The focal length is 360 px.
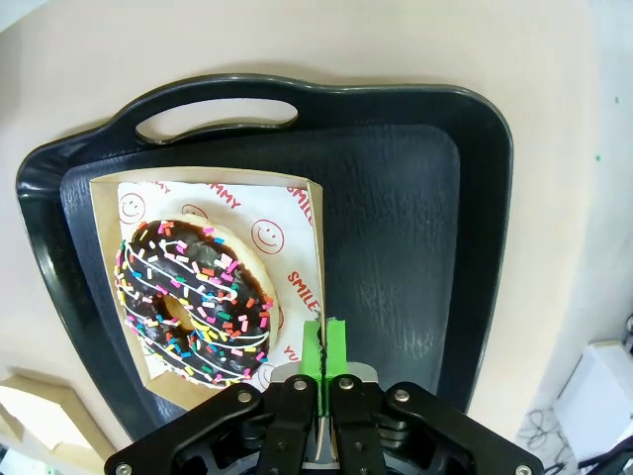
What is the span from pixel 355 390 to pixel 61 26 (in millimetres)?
258

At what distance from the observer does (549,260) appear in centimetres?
20.4

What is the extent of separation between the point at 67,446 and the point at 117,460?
46.6 centimetres

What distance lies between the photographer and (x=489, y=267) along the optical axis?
181mm

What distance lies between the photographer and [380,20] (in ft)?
0.508

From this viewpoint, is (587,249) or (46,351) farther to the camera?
(587,249)

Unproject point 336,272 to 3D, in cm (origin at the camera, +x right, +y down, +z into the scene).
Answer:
(1.2, 1.6, 21.1)

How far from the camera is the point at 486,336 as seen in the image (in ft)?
0.644

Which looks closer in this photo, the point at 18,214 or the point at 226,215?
the point at 226,215

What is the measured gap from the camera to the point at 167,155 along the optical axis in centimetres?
18.7

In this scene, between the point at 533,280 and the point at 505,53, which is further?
the point at 533,280

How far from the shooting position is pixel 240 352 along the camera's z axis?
6.61 inches

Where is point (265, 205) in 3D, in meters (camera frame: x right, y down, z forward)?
(-0.022, -0.017, 0.153)

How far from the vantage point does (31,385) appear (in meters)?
0.293

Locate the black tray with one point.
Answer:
[416, 197]

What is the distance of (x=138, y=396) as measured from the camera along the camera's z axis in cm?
27.0

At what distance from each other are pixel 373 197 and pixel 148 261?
120mm

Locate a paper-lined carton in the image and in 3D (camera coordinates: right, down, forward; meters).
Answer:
(303, 214), at (-0.006, -0.013, 0.151)

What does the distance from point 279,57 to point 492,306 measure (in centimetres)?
17.8
